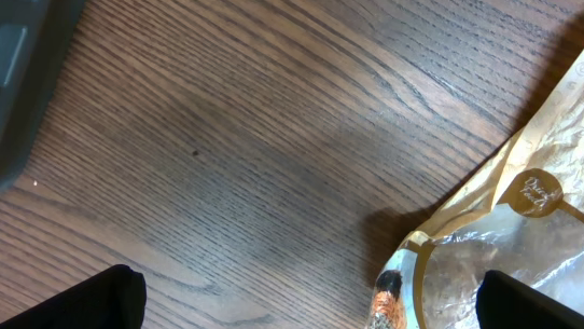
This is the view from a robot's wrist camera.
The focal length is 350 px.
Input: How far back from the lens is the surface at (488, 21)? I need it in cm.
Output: 16.4 centimetres
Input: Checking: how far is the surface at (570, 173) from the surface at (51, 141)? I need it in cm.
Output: 26.7 centimetres
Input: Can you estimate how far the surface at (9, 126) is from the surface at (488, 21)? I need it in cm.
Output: 23.9 centimetres
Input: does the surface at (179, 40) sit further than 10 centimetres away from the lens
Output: yes
